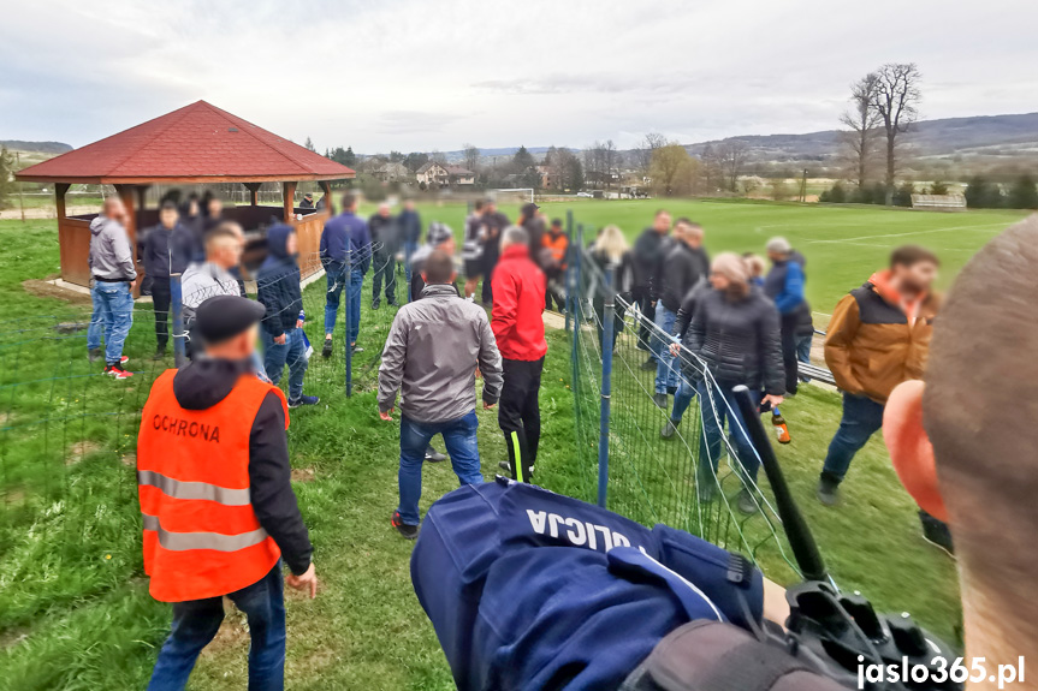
Given the man in red jacket near (520, 349) and the metal fence post near (605, 387), return the one farther from the camera.
the man in red jacket
Looking at the picture, what's the actual width of the metal fence post near (605, 387)? (Unit: metres)
0.04m
How far off is the man in grey jacket near (437, 381) from whoever took this picture? (Unit: metres)
4.35m
What's the physical length of the man in grey jacket near (437, 381)? (Unit: metres)
1.77m
How far are the man in grey jacket near (437, 381) and the man in red jacket near (520, 349) from each other? (Unit: metres)
0.70m
